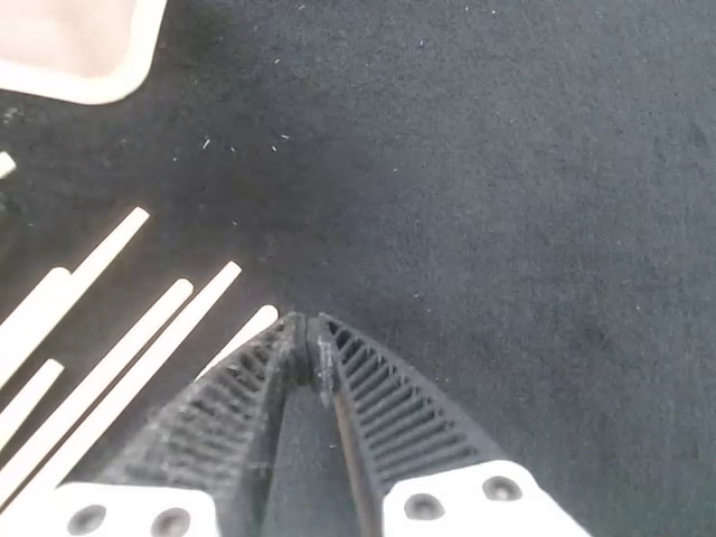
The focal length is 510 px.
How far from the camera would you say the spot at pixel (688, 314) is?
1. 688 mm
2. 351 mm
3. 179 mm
3
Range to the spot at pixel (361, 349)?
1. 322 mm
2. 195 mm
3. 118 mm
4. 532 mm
3
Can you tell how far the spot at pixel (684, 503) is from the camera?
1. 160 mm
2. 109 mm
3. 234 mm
1
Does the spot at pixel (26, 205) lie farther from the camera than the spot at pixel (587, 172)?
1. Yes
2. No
2
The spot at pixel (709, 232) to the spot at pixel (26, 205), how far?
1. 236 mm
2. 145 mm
1
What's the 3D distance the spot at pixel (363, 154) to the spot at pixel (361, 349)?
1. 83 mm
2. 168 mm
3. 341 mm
1
